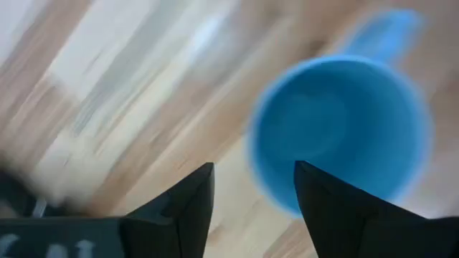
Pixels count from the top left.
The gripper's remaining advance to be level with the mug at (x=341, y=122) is 9 cm.
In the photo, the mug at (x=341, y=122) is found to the right of the gripper.
